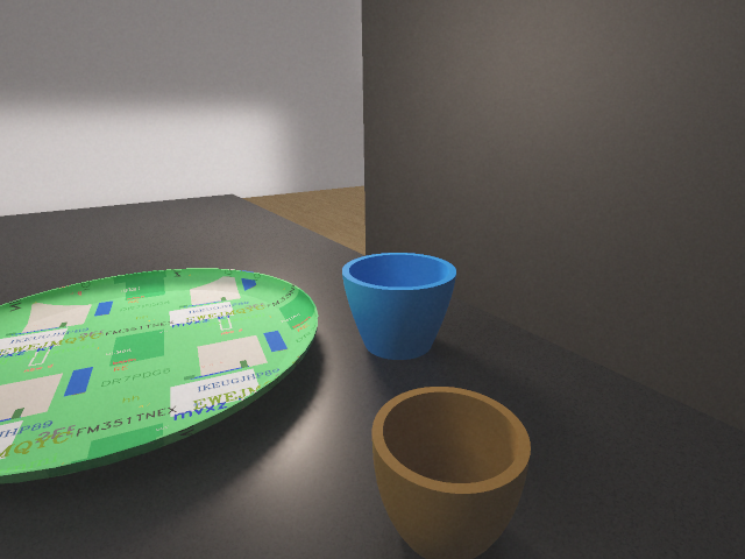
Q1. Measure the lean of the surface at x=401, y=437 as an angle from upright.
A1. around 7 deg

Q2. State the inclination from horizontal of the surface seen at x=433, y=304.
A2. around 79 deg

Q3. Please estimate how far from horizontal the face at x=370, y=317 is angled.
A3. around 76 deg

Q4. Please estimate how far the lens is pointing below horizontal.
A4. around 20 deg

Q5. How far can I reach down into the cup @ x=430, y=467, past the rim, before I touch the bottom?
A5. around 3.9 cm

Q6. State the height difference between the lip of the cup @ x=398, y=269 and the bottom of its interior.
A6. around 5.3 cm

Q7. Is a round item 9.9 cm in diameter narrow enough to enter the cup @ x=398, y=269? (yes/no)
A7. no

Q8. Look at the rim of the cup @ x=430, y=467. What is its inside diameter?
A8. around 4.8 cm

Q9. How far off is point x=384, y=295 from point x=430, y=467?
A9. around 10.3 cm

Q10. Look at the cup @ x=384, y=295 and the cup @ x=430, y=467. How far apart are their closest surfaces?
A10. around 8.2 cm

